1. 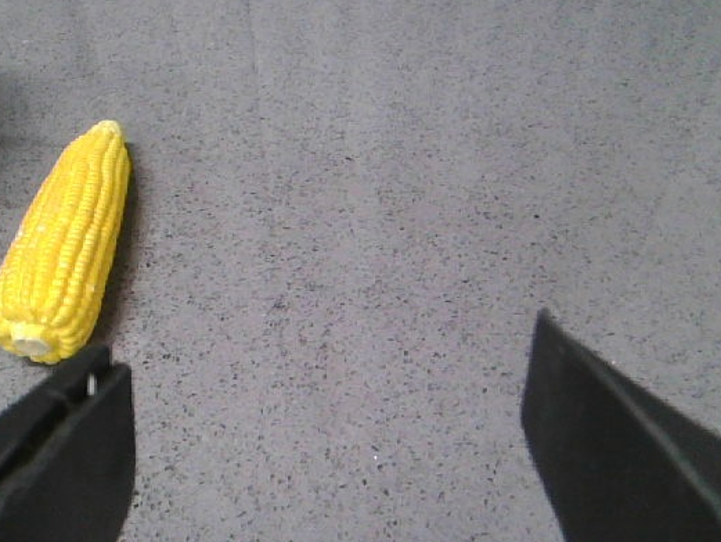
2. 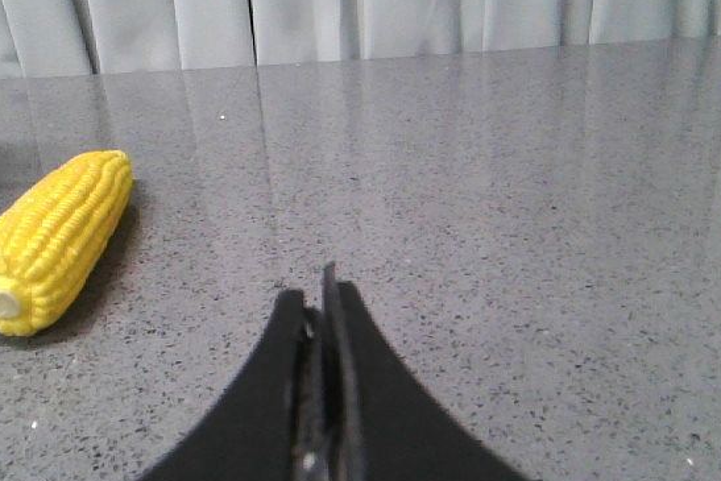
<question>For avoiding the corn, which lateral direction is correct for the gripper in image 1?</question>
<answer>right</answer>
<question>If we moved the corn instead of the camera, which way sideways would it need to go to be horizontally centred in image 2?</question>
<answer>right</answer>
